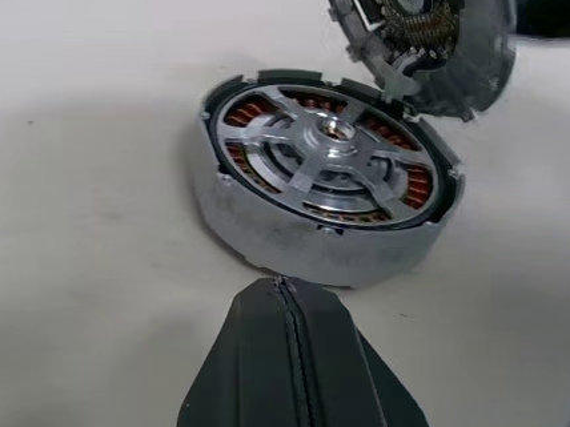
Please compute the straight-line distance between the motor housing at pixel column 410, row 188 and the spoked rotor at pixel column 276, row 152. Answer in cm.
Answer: They're about 4.6 centimetres apart.
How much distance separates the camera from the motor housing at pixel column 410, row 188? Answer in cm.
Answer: 18.0 centimetres from the camera.
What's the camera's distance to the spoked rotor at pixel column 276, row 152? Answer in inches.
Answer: Estimated at 6.9 inches.
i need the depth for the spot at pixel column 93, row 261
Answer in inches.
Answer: Estimated at 5.9 inches.
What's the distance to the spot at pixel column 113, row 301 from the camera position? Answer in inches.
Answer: Somewhere near 5.6 inches.
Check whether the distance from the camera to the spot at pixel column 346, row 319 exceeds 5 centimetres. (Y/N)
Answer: Y
